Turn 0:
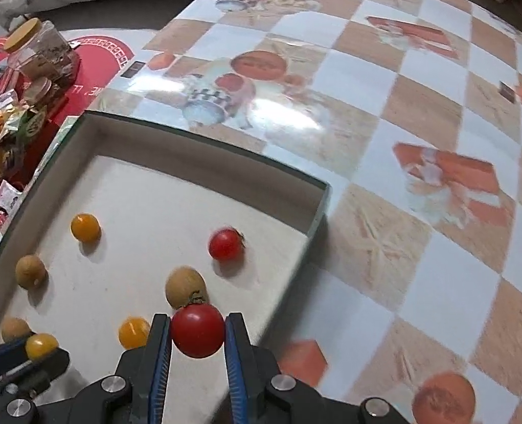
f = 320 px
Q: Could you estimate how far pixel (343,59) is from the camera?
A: 25.8 cm
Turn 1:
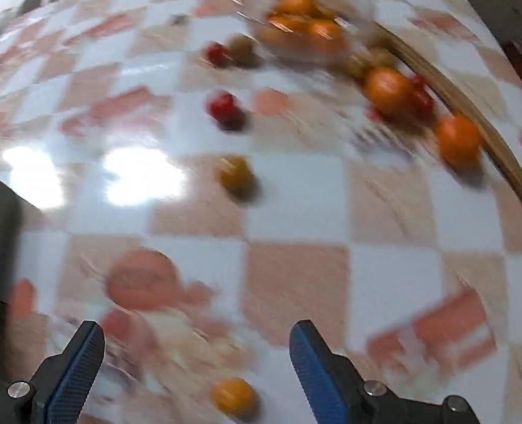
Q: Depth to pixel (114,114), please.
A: 24.4 cm
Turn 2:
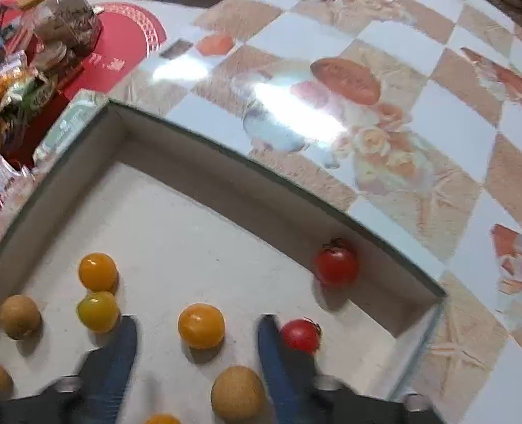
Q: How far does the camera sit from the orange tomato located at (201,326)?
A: 12.9 cm
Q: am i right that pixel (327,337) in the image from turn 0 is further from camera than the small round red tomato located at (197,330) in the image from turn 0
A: yes
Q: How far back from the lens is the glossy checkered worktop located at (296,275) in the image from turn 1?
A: 18.4 cm
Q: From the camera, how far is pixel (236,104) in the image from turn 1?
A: 22.2 cm
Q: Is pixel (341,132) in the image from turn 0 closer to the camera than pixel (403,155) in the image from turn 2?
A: no
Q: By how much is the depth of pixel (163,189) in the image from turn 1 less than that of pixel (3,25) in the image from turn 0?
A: 146.4 cm
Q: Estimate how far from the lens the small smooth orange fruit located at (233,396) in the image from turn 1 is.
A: 14.2 cm
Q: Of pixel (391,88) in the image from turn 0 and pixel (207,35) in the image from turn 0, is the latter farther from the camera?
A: yes
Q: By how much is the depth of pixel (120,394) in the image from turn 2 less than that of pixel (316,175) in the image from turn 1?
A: 13.6 cm
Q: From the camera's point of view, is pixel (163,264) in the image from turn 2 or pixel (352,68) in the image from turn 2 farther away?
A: pixel (352,68) in the image from turn 2
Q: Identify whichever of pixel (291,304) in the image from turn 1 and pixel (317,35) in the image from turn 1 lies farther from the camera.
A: pixel (317,35) in the image from turn 1
